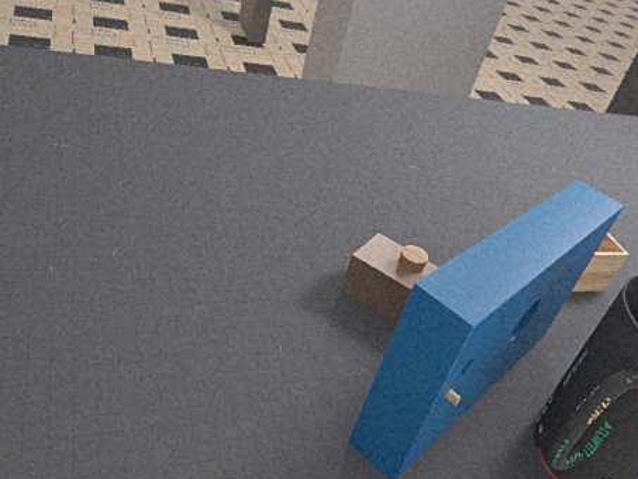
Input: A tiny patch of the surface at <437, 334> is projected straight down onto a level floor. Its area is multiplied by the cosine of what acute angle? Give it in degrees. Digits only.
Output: 90
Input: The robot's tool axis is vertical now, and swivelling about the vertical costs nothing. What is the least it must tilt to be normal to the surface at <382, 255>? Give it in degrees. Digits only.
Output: 0
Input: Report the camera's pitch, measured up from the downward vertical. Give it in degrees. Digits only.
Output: 54
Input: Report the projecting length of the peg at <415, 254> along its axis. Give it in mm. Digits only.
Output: 11
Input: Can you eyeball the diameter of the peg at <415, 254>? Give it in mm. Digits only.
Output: 21
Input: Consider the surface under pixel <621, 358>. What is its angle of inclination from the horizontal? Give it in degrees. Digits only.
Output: 90
